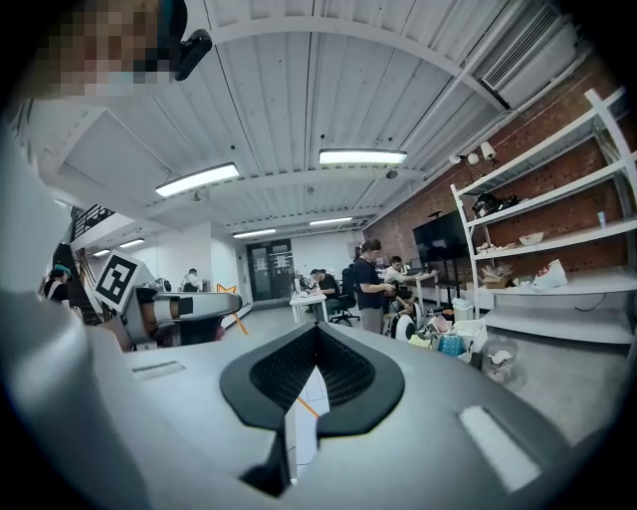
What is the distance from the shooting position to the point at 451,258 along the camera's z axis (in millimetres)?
1949

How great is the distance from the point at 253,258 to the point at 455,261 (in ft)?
17.319

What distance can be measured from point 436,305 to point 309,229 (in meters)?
4.090

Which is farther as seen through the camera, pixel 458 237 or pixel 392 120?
pixel 458 237

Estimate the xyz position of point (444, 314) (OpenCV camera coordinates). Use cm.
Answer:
(195.8, 99.4, 183.6)

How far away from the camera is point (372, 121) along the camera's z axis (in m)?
1.497

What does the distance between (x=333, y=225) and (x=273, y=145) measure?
11.124 ft

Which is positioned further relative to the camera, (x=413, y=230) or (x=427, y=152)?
(x=413, y=230)

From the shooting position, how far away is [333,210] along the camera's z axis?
14.927 ft

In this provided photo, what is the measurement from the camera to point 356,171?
251.3cm

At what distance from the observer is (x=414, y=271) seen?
2961 mm

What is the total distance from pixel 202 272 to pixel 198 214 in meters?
1.444

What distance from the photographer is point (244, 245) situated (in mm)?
5015

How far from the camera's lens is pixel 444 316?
5.979 ft

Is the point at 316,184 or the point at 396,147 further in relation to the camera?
the point at 316,184

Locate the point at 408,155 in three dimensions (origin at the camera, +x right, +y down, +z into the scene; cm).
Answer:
(162.6, -170.8, 221.9)

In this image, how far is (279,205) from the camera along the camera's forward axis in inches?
143.28
